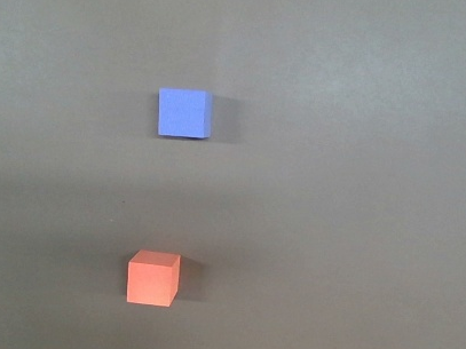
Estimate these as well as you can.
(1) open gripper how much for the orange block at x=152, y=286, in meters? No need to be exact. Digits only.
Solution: 0.07
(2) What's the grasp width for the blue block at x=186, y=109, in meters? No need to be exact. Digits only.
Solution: 0.07
